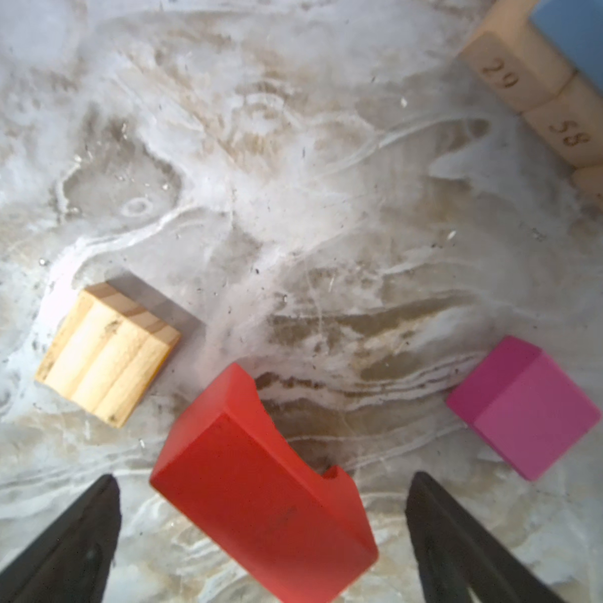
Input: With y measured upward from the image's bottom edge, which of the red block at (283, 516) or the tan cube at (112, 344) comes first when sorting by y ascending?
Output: the red block
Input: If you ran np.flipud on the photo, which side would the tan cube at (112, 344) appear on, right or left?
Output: left
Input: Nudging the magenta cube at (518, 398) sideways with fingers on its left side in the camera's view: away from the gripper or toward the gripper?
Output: away from the gripper
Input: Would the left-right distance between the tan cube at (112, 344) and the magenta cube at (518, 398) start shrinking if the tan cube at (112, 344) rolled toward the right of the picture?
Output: yes
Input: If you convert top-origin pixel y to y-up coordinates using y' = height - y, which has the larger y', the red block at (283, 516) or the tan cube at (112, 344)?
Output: the tan cube
